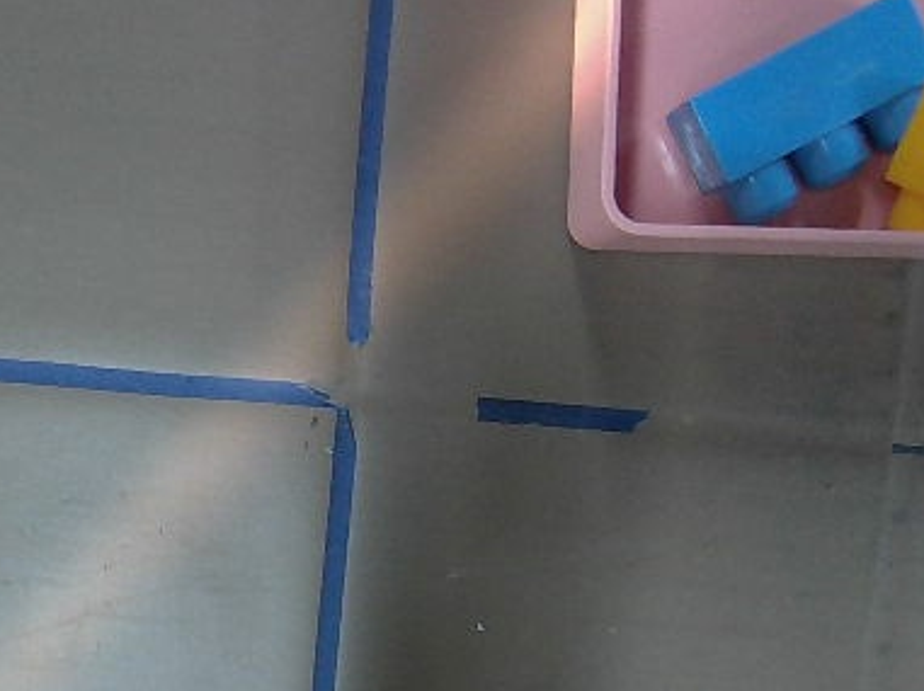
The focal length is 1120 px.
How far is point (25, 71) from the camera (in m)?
0.485
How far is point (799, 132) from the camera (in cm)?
45.1
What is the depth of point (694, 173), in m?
0.475
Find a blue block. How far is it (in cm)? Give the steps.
Position in the image: (791, 110)
Endpoints: (784, 51), (848, 174)
Span in the image = √((848 - 784)² + (174 - 51)²) = 139 px
Real span ≈ 5.7 cm
Distance from the camera = focal length × real span / span in the image = 1120 × 5.7 / 139 = 45.9 cm
